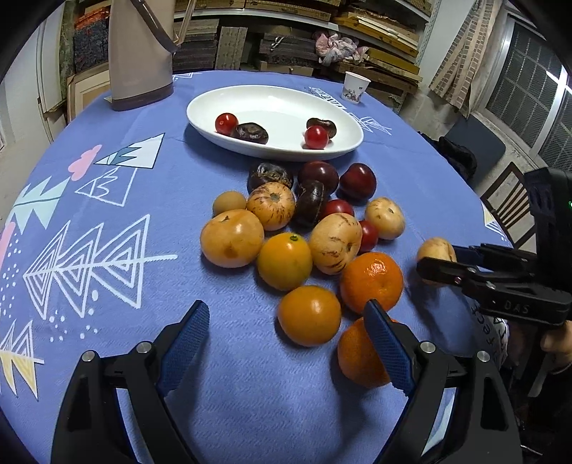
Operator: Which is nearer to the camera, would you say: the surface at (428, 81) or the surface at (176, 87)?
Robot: the surface at (176, 87)
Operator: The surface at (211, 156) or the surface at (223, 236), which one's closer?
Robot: the surface at (223, 236)
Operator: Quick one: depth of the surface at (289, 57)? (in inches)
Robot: 40.3 inches
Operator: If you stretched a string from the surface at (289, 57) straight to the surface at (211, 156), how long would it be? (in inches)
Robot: 52.6 inches
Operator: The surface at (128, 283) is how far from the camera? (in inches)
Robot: 5.2 inches
